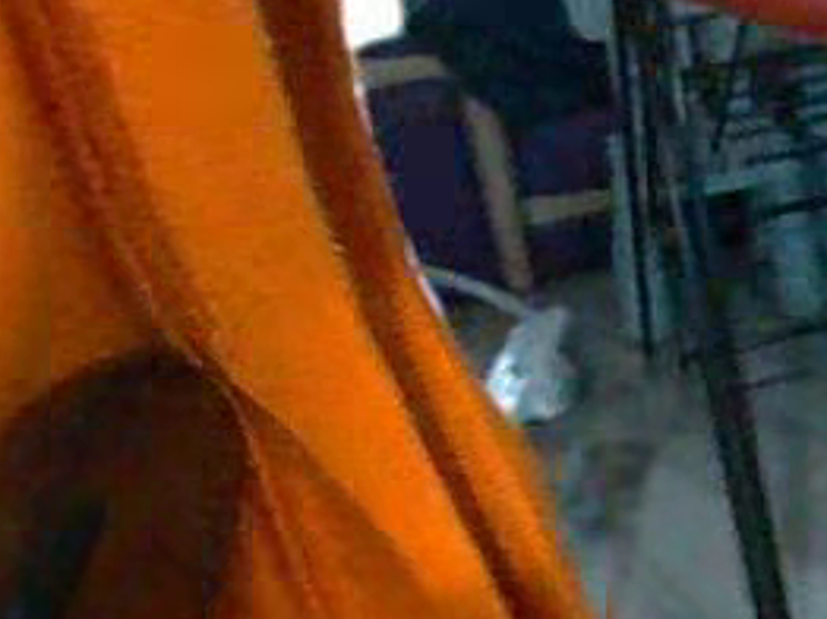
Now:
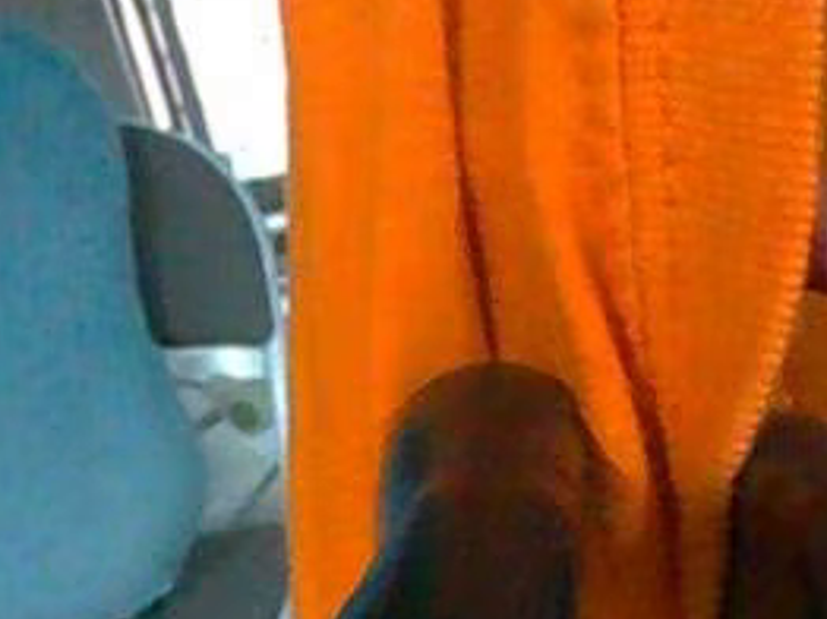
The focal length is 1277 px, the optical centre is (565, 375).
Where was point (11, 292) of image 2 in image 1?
out of view
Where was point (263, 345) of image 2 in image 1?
hidden
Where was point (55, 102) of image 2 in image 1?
out of view
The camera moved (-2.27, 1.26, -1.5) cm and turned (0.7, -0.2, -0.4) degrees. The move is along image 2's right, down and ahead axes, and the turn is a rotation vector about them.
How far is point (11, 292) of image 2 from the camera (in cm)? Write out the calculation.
Same point in image 1: out of view, so can't triangulate
Estimated depth ≈ 86.5 cm
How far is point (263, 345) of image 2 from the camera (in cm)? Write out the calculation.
Same point in image 1: hidden, so can't triangulate
Estimated depth ≈ 91.8 cm
